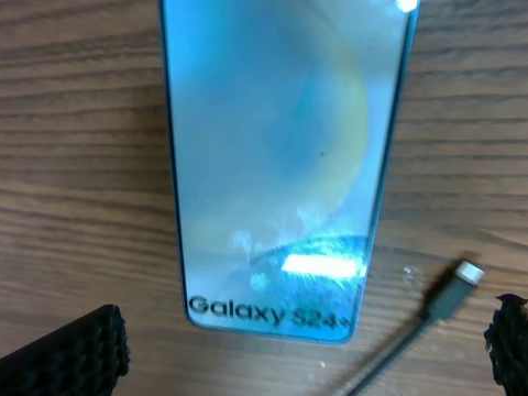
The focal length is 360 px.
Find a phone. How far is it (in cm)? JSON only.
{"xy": [286, 69], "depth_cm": 10.6}
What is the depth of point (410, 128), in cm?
12.3
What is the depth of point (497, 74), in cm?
11.4
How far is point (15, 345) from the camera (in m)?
0.187
